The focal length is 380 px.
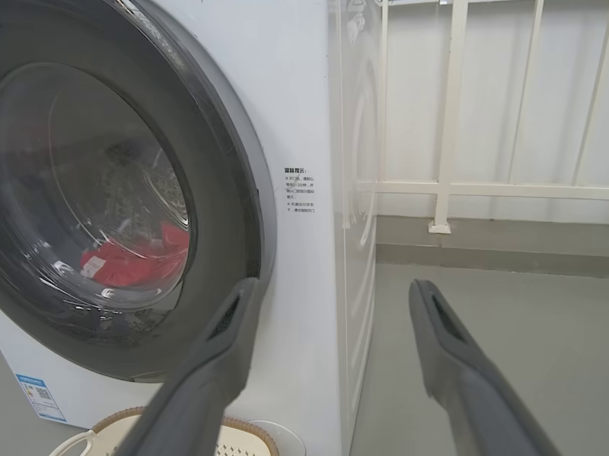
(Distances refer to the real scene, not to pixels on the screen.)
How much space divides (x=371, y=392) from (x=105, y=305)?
0.472 m

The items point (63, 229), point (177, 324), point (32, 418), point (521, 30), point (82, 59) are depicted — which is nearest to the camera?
point (82, 59)

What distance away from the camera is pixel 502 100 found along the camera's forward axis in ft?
3.308

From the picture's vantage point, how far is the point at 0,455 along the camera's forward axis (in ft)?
2.068

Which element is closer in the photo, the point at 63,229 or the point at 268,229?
the point at 268,229

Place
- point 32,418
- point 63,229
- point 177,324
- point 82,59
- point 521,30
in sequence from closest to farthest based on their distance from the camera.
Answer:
1. point 82,59
2. point 177,324
3. point 63,229
4. point 32,418
5. point 521,30

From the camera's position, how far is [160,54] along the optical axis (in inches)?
11.86

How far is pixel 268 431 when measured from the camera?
517mm

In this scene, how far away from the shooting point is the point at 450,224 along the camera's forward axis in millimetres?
1166

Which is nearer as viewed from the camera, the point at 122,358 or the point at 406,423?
the point at 122,358

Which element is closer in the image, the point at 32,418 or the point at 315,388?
the point at 315,388

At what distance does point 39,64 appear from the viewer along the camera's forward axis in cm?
38.8

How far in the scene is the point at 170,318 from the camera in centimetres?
43.8

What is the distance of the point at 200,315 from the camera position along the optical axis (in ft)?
1.338

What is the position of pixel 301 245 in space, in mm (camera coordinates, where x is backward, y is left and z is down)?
(-384, 4, 18)

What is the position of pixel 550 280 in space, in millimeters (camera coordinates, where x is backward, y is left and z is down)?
(-963, -661, 142)

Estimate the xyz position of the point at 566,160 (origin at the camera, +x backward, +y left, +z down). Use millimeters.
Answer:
(-1024, -753, -194)

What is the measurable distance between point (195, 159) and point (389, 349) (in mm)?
609

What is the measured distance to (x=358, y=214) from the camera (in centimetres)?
50.6

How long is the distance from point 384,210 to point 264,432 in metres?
0.865

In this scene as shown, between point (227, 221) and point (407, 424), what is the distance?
0.497 m

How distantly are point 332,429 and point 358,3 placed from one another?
515mm

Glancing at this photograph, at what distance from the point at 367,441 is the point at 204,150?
1.742 ft
